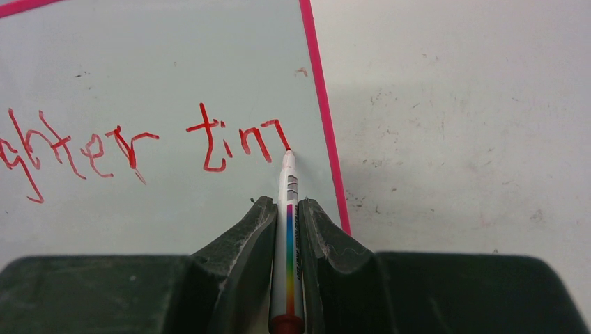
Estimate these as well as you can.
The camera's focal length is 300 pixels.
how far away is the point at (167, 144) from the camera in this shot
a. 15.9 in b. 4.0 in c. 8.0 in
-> c
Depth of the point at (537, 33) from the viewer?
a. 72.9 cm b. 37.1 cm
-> b
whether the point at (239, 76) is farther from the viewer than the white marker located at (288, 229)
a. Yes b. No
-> a
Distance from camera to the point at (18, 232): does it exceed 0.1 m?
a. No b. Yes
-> b
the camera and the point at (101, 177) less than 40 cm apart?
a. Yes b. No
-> a
